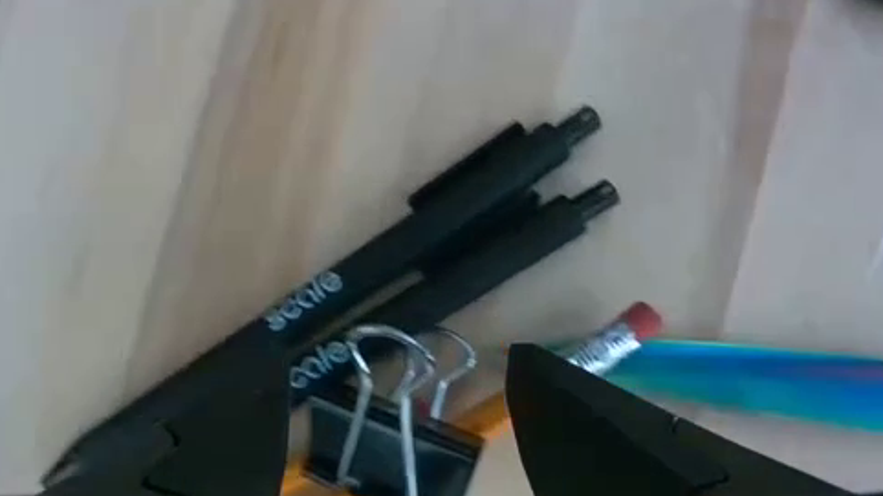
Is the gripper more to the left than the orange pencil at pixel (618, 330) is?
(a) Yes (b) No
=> (a)
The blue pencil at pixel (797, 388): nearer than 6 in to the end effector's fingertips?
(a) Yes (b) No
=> (a)
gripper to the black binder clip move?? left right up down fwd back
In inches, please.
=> left 0.1 in, then down 0.6 in, then back 0.1 in
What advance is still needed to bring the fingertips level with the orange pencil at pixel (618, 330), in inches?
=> 0.5 in
